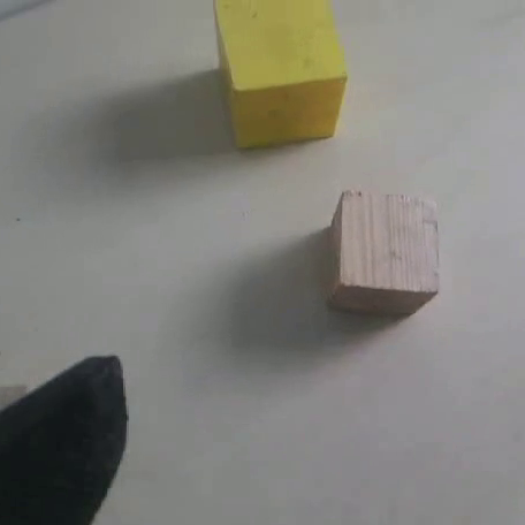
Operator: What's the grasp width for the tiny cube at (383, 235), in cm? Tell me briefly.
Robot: The tiny cube at (383, 235): about 5.2 centimeters.
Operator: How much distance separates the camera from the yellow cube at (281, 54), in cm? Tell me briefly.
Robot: Close to 29.4 centimeters.
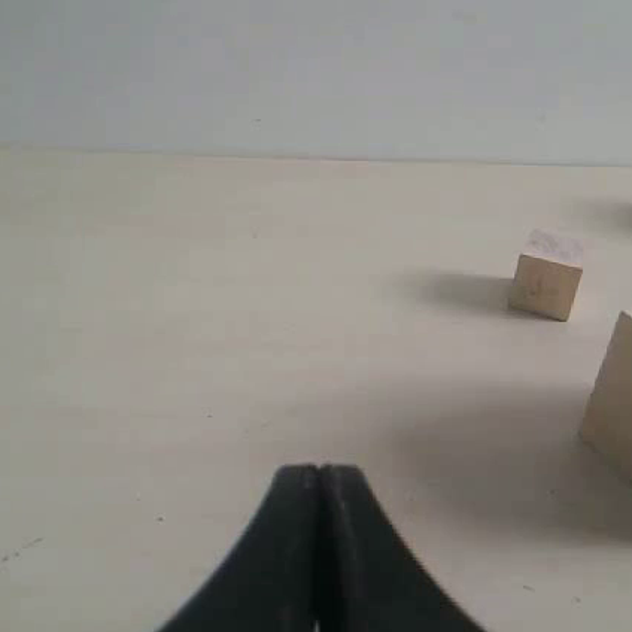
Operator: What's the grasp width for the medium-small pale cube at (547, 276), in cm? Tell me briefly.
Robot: The medium-small pale cube at (547, 276): about 3.7 centimeters.
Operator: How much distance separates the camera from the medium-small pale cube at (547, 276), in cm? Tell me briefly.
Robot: Close to 46.1 centimeters.
